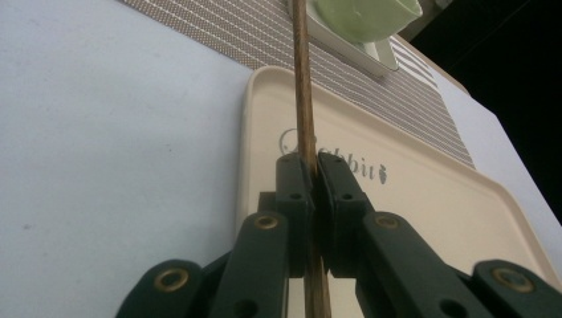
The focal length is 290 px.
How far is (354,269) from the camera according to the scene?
0.251 ft

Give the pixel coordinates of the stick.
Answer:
(304, 100)

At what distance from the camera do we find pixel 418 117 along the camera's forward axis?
33.9cm

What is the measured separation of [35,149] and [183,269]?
0.287 feet

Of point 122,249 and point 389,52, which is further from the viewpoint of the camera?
point 389,52

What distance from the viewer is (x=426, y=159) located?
285 millimetres

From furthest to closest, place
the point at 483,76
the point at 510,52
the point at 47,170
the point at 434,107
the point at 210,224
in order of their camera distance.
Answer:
the point at 483,76
the point at 510,52
the point at 434,107
the point at 210,224
the point at 47,170

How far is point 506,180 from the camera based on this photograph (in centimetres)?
42.3

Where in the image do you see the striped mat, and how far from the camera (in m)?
[265,33], 0.232 m

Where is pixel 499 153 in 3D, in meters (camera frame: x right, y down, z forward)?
(0.357, -0.010, 0.469)

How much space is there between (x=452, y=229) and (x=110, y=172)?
262 mm

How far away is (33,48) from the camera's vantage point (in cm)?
12.0

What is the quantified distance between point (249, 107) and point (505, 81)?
1502 millimetres

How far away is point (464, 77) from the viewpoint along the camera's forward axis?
4.495 ft

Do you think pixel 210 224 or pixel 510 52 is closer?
pixel 210 224

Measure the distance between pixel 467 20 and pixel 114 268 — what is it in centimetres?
152.1

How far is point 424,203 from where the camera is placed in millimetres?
242

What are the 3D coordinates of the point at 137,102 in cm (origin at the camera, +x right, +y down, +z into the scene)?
(-6.8, -2.7, 13.5)

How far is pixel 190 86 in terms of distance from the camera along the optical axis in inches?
6.22
